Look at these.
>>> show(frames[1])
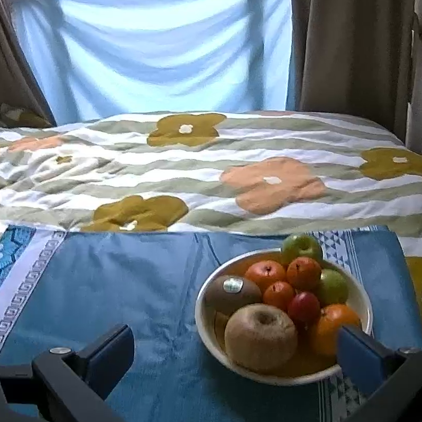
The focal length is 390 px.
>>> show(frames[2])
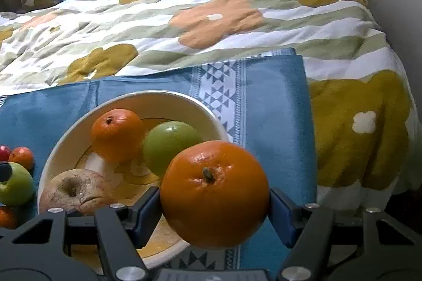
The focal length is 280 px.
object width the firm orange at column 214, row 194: 48 mm
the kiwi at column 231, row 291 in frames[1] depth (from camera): 413 mm
